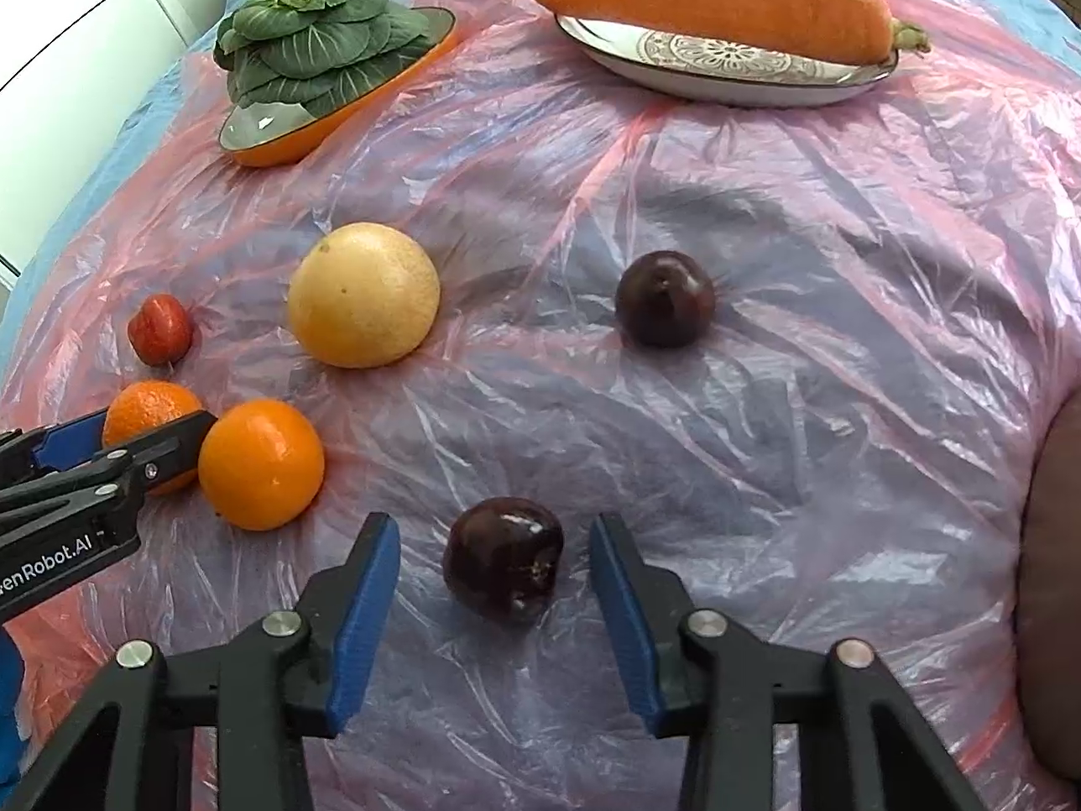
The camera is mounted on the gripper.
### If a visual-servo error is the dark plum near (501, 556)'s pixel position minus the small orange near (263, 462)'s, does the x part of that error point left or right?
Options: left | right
right

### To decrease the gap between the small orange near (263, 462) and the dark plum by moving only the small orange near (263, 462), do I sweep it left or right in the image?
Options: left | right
right

